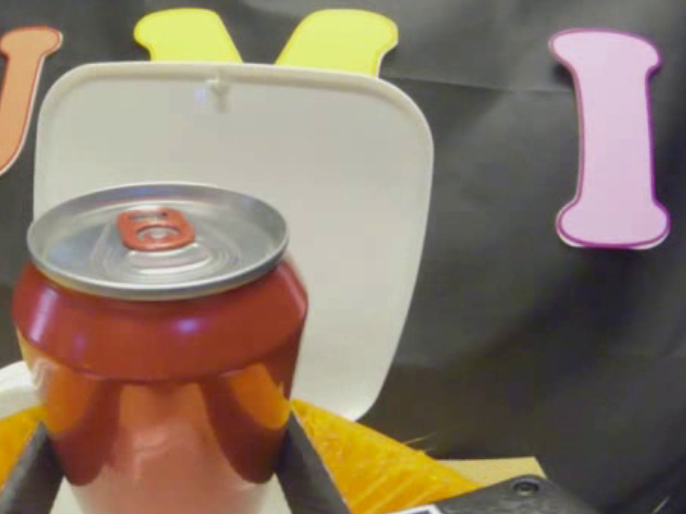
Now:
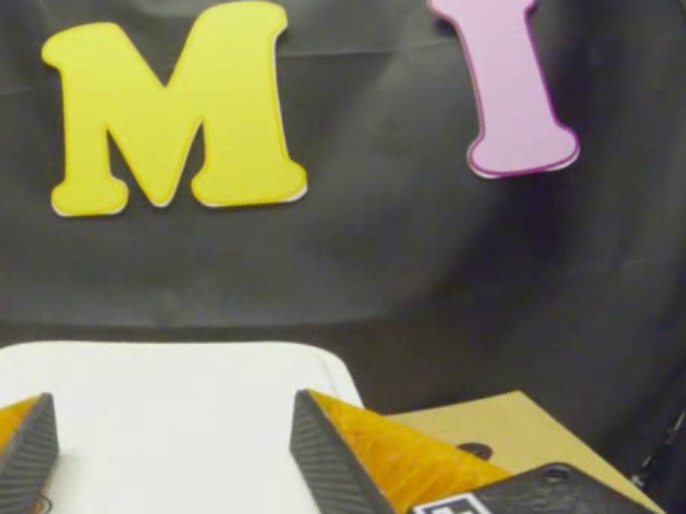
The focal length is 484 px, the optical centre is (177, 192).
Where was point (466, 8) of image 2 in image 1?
[587, 57]
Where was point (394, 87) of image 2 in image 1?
[497, 130]
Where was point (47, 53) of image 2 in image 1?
[140, 32]
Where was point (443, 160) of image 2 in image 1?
[531, 217]
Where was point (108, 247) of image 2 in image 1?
hidden
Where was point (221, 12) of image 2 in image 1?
[328, 18]
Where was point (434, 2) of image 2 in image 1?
[555, 44]
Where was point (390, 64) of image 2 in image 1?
[497, 104]
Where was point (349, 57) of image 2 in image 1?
[455, 88]
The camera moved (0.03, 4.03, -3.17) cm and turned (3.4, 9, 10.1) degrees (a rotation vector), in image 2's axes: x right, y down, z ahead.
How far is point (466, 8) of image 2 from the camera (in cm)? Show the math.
Match in image 1: (587, 57)
Lens distortion: too large to triangulate
Estimated depth ≈ 53.1 cm
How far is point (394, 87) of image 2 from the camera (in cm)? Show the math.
Match in image 1: (497, 130)
Lens distortion: too large to triangulate
Estimated depth ≈ 57.1 cm
